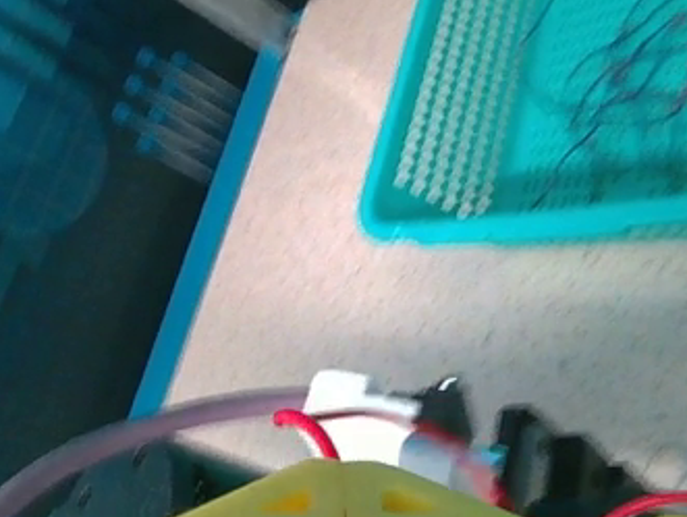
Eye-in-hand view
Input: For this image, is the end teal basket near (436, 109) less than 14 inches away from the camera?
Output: No.
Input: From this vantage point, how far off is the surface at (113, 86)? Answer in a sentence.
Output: That's 35.4 inches.
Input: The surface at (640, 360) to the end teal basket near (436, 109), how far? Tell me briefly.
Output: 8.6 inches
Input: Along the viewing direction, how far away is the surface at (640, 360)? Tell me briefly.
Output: Roughly 18.3 inches from the viewpoint.
